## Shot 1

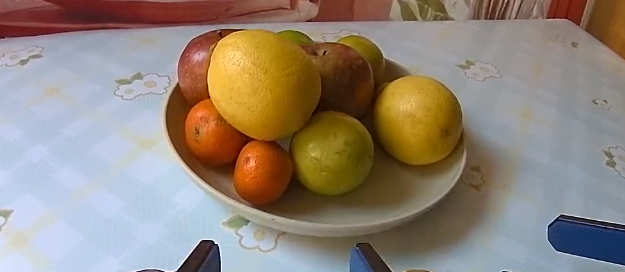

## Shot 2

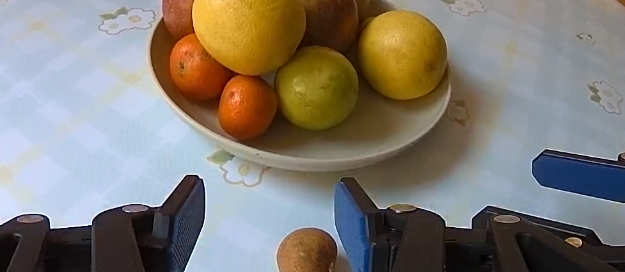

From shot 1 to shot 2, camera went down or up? down
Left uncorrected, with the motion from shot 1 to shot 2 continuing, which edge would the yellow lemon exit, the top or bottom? top
